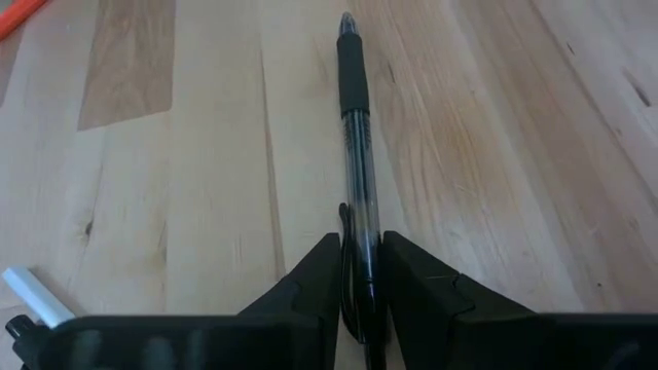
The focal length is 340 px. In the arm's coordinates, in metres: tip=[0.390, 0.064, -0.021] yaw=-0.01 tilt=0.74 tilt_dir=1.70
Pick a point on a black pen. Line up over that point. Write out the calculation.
Black pen: pixel (362, 302)
Where the gripper would land: (361, 243)
Gap right in the image ≈ -0.001 m
Gap up in the image ≈ -0.019 m
Image right, in the arm's axes = (cos(yaw), sin(yaw)) = (cos(-0.01), sin(-0.01)) = (1.000, -0.010)
Image up, in the arm's axes = (-sin(yaw), cos(yaw)) = (0.010, 1.000)
Move = gap right * image right + gap up * image up = -0.001 * (1.000, -0.010) + (-0.019) * (0.010, 1.000) = (-0.001, -0.019) m
Goal = tip + move = (0.390, 0.064) + (-0.001, -0.019) = (0.389, 0.045) m
Distance to move = sqrt((-0.001)^2 + (-0.019)^2) = 0.019 m
Lined up already (within 0.02 m)? 0.019 < 0.02, so yes
